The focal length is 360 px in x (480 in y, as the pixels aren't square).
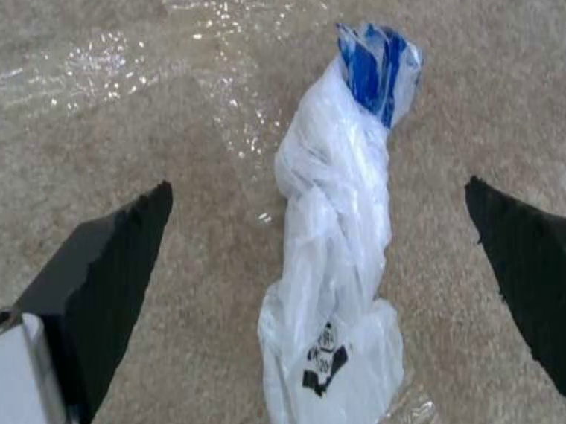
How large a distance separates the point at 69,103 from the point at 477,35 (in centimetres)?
30.3

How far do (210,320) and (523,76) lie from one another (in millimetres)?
280

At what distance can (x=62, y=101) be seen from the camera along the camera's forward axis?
21.1cm

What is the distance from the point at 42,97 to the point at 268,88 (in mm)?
134

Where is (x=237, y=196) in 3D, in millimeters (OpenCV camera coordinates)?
(-26, -7, 206)

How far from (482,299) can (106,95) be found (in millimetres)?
240

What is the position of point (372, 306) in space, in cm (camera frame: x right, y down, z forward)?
(3.9, 3.1, 15.6)

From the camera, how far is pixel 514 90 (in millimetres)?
273

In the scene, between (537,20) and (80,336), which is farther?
(537,20)

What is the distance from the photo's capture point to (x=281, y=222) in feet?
0.67

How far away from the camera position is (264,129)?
0.23 m

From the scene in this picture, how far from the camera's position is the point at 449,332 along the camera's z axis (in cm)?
19.7

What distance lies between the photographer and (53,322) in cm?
6.9

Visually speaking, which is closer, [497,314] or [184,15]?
[497,314]

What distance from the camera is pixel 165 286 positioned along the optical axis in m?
0.18

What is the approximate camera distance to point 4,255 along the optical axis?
0.586 feet

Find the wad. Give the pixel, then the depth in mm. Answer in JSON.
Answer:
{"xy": [336, 240], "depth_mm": 148}
